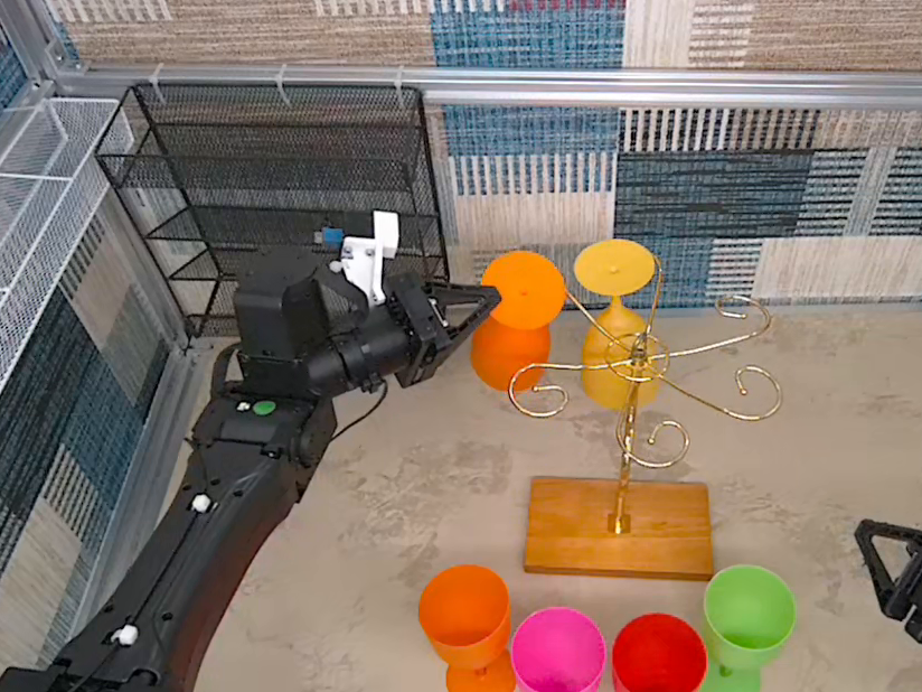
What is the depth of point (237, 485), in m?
0.544
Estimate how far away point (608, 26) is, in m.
0.942
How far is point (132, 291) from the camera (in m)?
1.153
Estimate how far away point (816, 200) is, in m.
1.148
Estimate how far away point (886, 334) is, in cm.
121.7
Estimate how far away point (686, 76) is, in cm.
99.2
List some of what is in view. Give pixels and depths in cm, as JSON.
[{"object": "pink plastic wine glass", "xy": [560, 653], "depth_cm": 81.7}, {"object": "red plastic wine glass", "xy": [659, 660], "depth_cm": 78.0}]
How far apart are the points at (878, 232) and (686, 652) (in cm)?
70.3
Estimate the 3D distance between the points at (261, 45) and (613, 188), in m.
0.457
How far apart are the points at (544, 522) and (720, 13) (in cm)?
60.7
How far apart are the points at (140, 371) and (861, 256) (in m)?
1.029
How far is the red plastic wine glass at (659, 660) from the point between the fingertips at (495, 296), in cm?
36.4
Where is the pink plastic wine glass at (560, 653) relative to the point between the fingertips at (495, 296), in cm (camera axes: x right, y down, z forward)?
5.8, 33.5, 6.8
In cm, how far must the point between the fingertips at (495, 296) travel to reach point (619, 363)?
12.5
